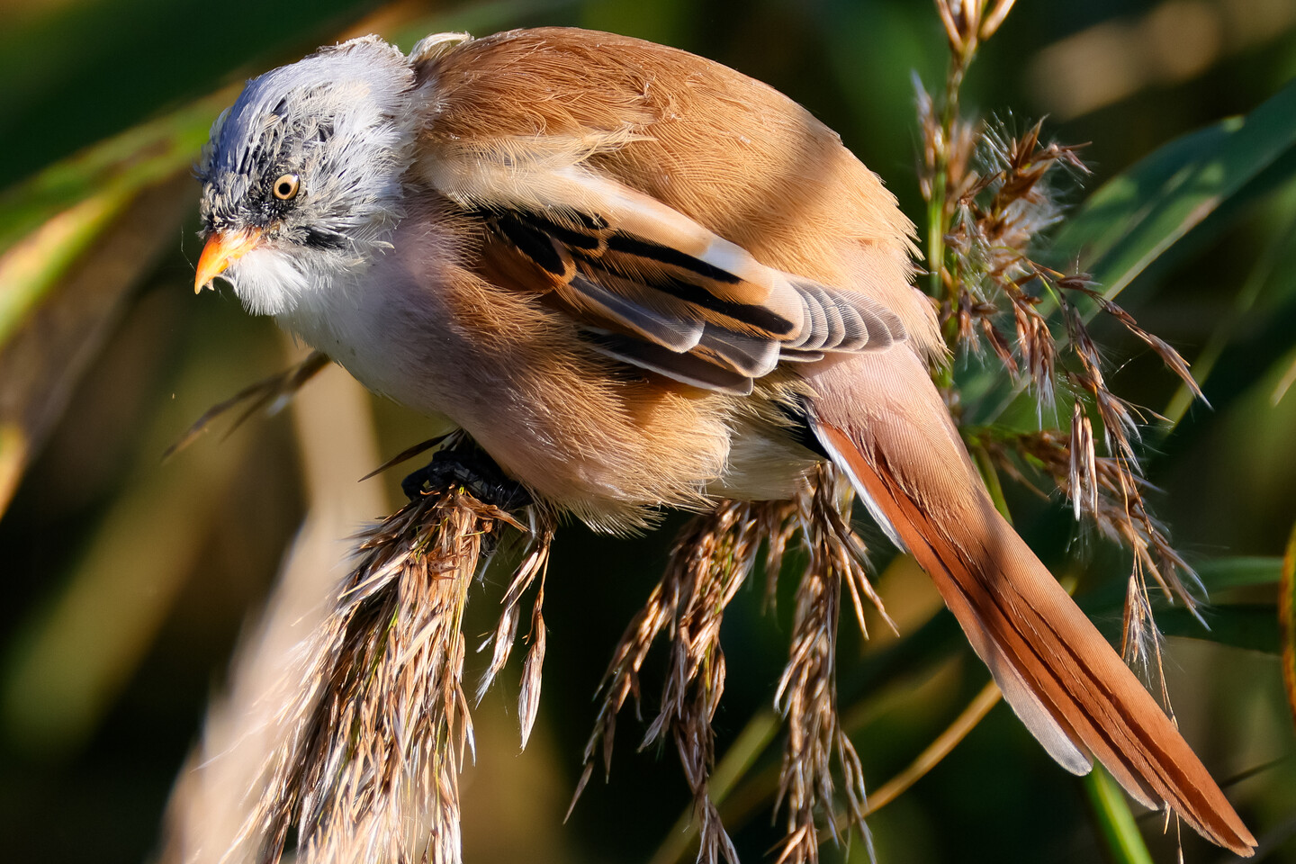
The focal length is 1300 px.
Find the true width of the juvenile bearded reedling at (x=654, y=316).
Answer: It's about 5.4 centimetres across.
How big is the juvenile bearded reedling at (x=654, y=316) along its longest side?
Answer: 14.5 centimetres, roughly.
